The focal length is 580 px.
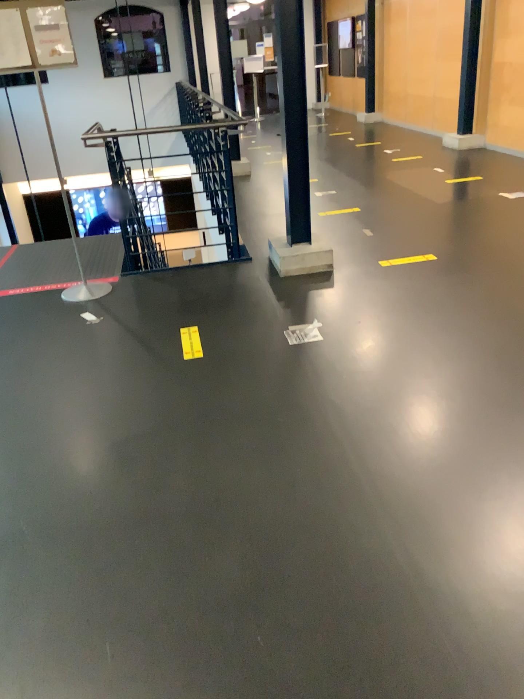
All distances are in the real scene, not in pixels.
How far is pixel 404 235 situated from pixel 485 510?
3.16 metres

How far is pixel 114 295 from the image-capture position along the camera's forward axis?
3.96m

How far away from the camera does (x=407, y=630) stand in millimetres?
1513

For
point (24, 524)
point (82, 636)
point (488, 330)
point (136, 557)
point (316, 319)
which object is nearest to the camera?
point (82, 636)

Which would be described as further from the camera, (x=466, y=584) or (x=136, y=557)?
(x=136, y=557)

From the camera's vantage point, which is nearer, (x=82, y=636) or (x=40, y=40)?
(x=82, y=636)

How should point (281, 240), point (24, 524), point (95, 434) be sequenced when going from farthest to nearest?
point (281, 240)
point (95, 434)
point (24, 524)

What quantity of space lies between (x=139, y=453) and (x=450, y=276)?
7.95ft

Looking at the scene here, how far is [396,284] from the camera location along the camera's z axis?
373cm

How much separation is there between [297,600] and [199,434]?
919 mm

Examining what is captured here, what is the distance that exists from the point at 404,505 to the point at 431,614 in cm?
42

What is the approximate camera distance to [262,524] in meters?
1.90

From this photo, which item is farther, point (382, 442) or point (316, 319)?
point (316, 319)

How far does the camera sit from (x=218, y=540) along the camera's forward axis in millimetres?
1852

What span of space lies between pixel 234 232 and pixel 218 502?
2.82 m

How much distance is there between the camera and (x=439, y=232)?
4617 mm

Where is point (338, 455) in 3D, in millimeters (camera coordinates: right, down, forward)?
(294, 432, 2191)

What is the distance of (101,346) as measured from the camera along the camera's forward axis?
10.5 feet

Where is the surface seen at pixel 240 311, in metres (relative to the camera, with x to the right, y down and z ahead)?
(-0.13, -0.19, 3.51)

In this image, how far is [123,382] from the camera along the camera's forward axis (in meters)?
2.83

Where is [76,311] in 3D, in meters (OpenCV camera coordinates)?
(-1.19, -0.20, 3.74)

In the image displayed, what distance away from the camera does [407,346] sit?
2.93 m

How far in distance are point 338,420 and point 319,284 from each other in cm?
161
